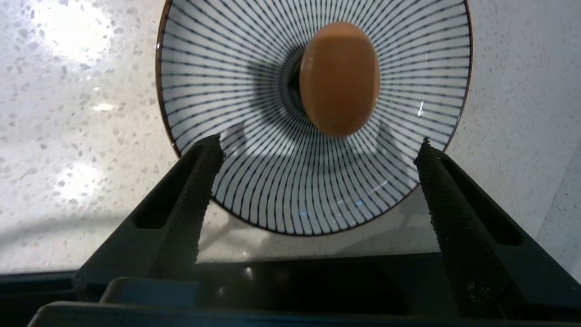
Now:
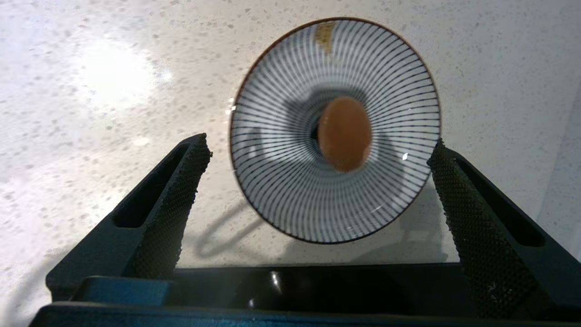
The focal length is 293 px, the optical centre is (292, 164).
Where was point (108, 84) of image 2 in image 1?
out of view
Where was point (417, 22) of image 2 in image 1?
out of view
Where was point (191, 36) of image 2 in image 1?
out of view
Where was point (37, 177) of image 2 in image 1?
out of view
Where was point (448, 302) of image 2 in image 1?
[446, 294]
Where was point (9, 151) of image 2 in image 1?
out of view
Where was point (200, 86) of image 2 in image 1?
out of view
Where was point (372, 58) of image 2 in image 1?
out of view
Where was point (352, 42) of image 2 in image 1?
out of view
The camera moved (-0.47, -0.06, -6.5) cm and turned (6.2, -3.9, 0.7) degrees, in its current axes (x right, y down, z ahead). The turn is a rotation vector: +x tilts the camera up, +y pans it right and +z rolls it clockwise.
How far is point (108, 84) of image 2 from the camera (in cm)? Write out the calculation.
Same point in image 1: out of view, so can't triangulate
Depth ≈ 20.3 cm
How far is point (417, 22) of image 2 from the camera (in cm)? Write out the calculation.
Same point in image 1: out of view, so can't triangulate
Depth ≈ 24.0 cm
